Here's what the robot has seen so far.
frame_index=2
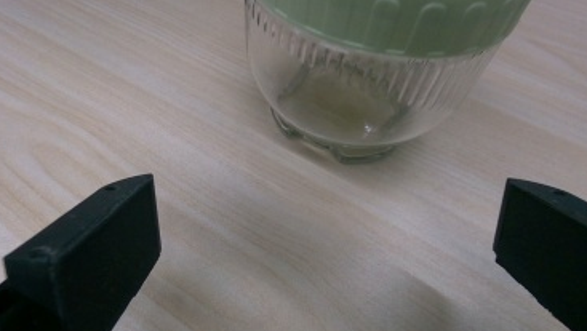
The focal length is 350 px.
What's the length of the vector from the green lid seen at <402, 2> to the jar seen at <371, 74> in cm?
2 cm

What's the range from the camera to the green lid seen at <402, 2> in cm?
7 cm

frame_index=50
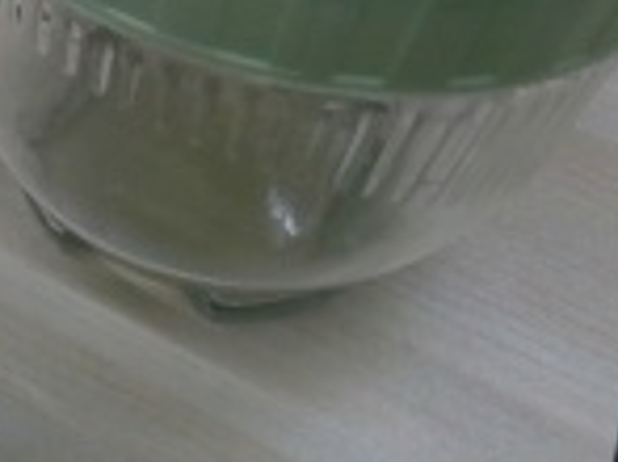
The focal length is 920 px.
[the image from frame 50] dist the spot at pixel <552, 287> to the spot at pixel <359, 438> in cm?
4 cm

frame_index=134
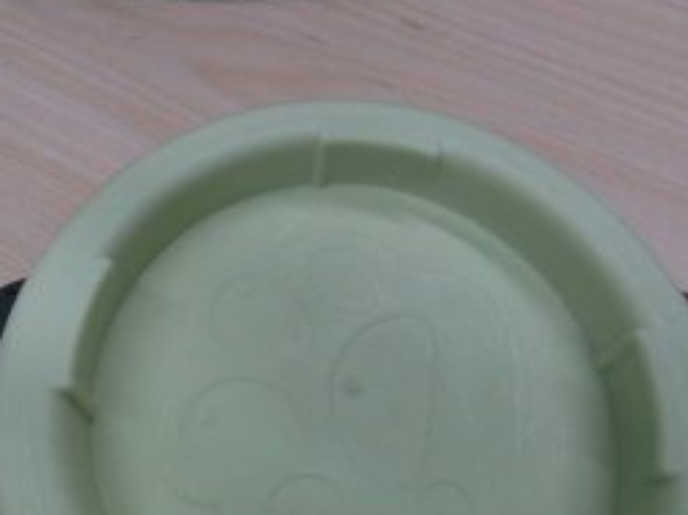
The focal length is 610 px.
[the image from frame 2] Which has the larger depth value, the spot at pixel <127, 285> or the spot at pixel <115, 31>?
the spot at pixel <115, 31>

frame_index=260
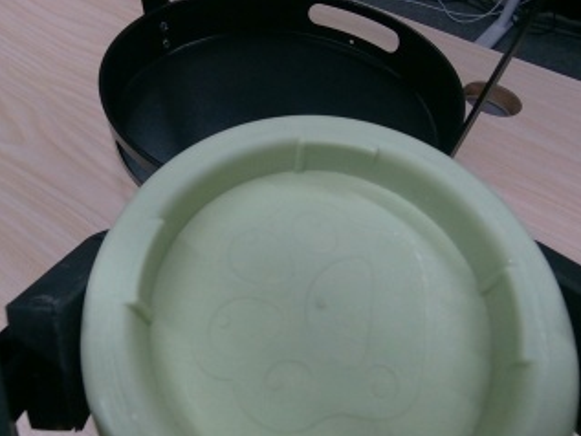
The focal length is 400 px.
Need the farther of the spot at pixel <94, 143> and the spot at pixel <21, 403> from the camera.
the spot at pixel <94, 143>

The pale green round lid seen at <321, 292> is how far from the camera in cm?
8 cm

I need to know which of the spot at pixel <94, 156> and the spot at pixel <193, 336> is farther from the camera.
the spot at pixel <94, 156>

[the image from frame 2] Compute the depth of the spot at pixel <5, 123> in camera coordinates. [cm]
13 cm

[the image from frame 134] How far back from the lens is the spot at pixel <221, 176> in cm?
8 cm

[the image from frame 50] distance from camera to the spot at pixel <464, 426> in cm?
13 cm

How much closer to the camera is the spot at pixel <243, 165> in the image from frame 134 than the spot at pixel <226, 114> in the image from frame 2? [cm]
6 cm

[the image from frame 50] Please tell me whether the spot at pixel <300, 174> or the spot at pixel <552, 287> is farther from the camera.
the spot at pixel <552, 287>

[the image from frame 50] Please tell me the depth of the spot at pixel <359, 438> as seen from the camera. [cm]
13 cm

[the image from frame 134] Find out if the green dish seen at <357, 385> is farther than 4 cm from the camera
yes

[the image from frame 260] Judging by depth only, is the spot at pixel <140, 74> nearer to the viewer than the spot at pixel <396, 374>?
no

